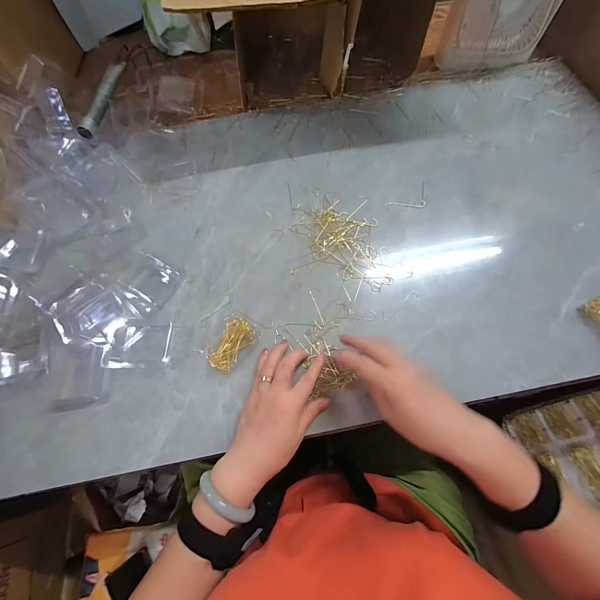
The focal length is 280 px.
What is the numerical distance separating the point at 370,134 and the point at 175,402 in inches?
22.09

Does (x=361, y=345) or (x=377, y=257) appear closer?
(x=361, y=345)

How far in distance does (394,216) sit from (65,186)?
1.796ft

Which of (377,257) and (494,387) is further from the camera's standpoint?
(377,257)

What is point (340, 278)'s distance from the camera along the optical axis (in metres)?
0.420

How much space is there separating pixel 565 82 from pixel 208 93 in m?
0.740

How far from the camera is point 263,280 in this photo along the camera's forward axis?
1.395 ft

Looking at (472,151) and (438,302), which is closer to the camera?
(438,302)

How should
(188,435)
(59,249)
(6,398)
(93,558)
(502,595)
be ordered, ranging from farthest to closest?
1. (93,558)
2. (59,249)
3. (6,398)
4. (188,435)
5. (502,595)

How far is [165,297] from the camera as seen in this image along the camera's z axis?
16.59 inches

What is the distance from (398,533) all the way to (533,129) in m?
0.695

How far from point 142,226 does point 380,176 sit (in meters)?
0.414

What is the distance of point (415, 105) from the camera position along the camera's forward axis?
1.824 feet

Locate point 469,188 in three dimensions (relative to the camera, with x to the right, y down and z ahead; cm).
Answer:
(28.6, -18.8, 47.4)

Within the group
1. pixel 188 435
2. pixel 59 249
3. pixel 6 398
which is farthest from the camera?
pixel 59 249

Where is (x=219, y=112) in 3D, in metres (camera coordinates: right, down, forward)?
(-0.173, -0.401, 0.603)

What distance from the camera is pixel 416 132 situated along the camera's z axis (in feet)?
1.732

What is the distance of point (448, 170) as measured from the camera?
0.490m

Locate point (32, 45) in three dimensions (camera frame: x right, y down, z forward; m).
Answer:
(-0.549, -0.523, 0.578)

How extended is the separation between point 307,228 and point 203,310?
0.207 m

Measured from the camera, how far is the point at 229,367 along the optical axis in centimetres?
36.6

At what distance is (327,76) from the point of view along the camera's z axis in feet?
1.833

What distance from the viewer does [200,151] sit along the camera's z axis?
1.768ft
